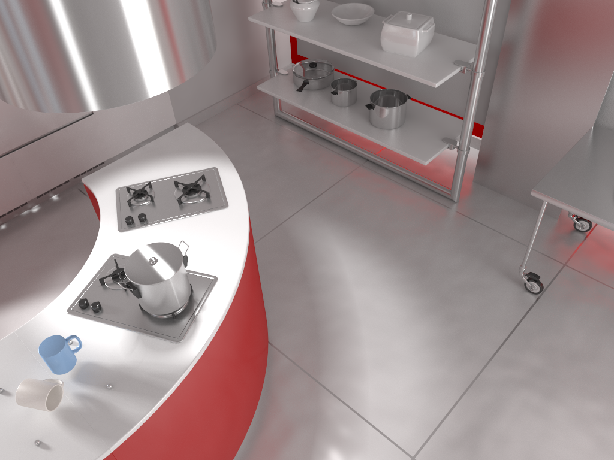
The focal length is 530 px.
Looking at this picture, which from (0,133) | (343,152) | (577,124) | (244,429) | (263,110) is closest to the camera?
(244,429)

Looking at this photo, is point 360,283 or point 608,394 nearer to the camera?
point 608,394

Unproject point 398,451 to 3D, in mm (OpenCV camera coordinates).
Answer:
(400, 973, 2328)

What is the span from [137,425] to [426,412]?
141 cm

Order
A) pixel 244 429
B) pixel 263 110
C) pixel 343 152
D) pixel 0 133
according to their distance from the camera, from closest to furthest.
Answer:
pixel 244 429
pixel 0 133
pixel 343 152
pixel 263 110

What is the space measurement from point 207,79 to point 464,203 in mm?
2220

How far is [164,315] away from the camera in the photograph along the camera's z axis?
181cm

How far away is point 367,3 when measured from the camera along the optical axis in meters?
3.54

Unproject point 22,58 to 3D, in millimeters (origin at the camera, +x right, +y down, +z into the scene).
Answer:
(-661, -398, 1236)

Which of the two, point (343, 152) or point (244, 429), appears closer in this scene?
point (244, 429)

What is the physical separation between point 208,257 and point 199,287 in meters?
0.16

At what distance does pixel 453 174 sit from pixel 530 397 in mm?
1694

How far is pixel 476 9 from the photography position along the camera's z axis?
9.96 ft

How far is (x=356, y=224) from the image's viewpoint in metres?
3.39

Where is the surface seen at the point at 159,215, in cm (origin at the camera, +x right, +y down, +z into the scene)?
(-61, -6, 220)

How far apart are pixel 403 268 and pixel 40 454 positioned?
83.3 inches

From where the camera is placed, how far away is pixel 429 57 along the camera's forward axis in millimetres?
3010

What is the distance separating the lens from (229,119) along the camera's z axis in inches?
172

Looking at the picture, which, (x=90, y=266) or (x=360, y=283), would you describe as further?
(x=360, y=283)

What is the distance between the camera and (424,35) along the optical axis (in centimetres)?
298

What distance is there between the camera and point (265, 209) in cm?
353

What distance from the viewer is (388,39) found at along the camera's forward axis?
3.02 meters

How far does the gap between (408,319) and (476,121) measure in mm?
1441
